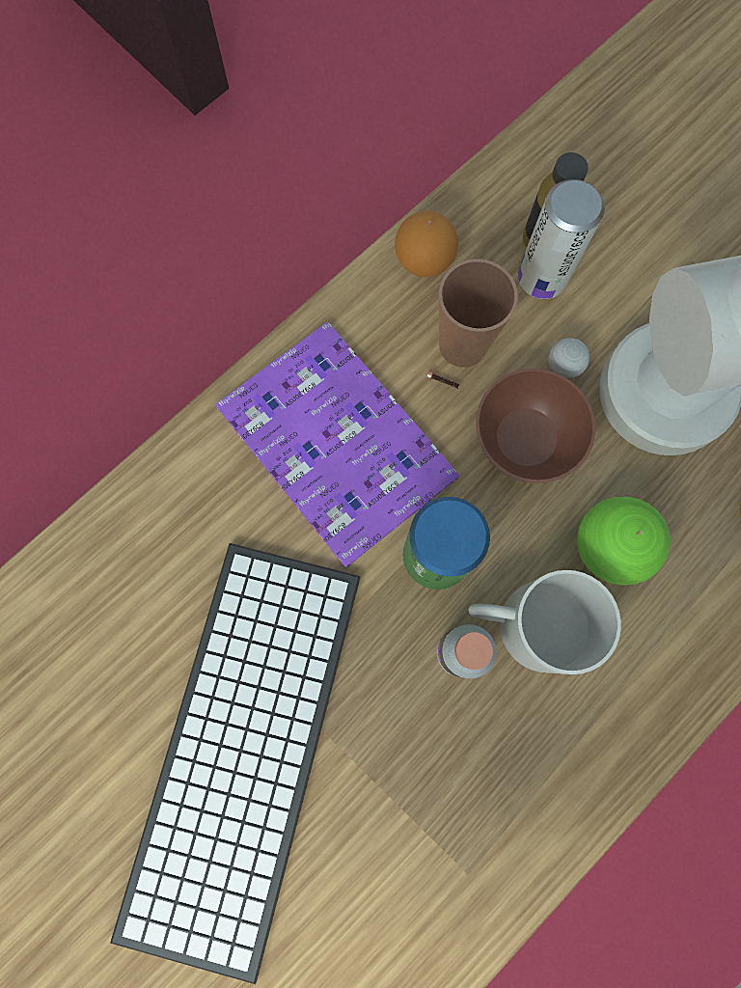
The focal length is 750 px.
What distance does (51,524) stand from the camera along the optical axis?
0.73 metres

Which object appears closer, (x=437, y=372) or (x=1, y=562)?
(x=437, y=372)

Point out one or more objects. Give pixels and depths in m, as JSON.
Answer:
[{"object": "bottle", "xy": [466, 651], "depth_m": 0.614}, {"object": "can", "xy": [446, 542], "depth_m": 0.605}]

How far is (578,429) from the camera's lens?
730mm

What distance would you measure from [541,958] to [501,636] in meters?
1.04

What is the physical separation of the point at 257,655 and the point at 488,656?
0.709 ft

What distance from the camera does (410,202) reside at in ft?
5.79

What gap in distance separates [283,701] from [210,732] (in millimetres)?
70

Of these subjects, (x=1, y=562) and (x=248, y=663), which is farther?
(x=1, y=562)

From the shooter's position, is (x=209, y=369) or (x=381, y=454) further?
(x=209, y=369)

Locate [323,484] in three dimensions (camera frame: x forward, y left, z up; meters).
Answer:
(0.732, 0.046, 0.009)

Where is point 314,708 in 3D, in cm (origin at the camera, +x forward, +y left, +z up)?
(67.9, 5.1, -19.5)

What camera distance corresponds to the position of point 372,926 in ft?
2.15

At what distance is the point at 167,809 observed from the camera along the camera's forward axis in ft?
2.17

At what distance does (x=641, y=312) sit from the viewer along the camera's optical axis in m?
0.78

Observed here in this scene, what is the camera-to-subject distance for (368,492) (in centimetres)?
73.0

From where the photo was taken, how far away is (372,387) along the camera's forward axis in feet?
2.47

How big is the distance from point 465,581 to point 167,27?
1441 millimetres
